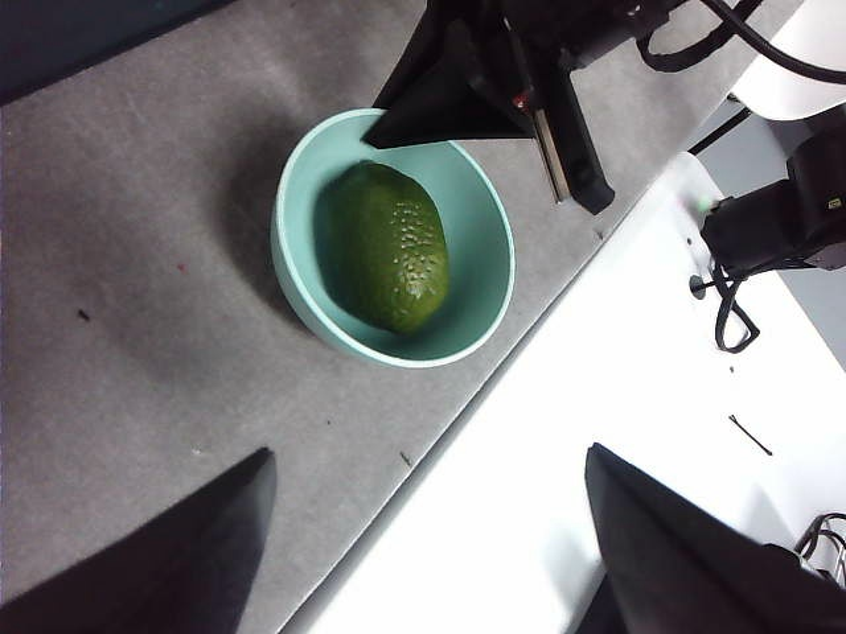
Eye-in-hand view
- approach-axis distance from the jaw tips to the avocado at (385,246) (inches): 6.1
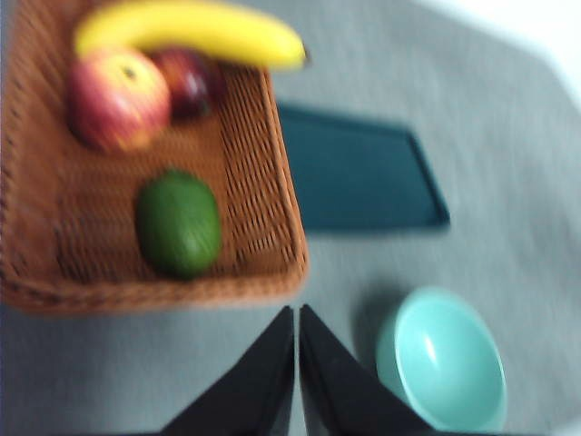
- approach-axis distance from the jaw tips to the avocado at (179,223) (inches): 5.9
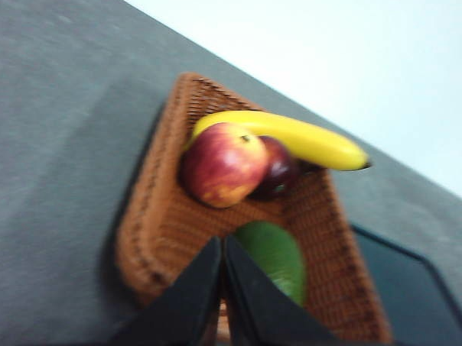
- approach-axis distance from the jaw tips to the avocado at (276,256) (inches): 3.7
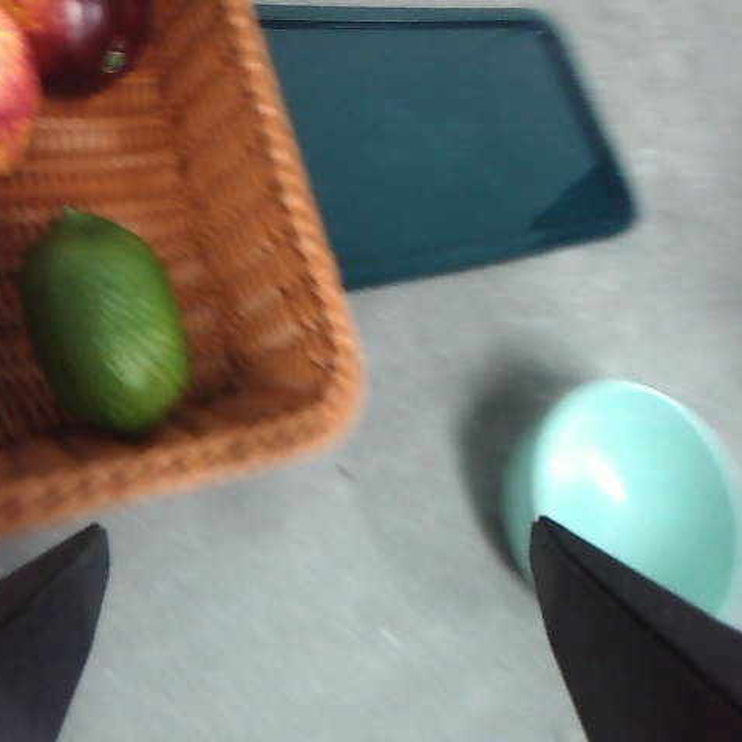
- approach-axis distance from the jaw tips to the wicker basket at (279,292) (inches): 7.1
